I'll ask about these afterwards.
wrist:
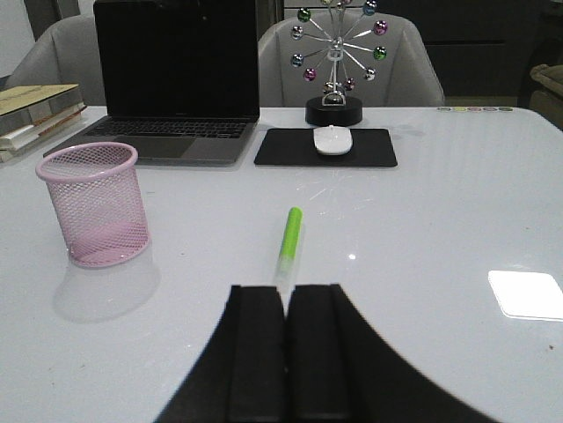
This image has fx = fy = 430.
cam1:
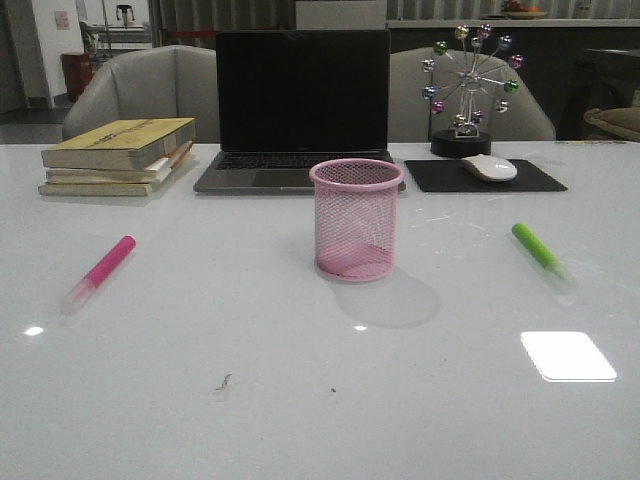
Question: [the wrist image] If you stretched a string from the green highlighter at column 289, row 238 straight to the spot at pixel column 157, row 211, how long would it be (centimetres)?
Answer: 18.3 cm.

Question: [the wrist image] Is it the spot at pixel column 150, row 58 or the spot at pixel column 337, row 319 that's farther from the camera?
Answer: The spot at pixel column 150, row 58.

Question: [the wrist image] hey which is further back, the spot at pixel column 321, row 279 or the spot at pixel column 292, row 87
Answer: The spot at pixel column 292, row 87.

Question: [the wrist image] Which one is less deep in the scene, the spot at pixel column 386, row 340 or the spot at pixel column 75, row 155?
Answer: The spot at pixel column 386, row 340.

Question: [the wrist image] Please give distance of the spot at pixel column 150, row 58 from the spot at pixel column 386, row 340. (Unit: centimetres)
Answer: 67.5 cm.

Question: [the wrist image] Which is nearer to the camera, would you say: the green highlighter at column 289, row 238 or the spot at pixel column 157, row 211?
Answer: The green highlighter at column 289, row 238.

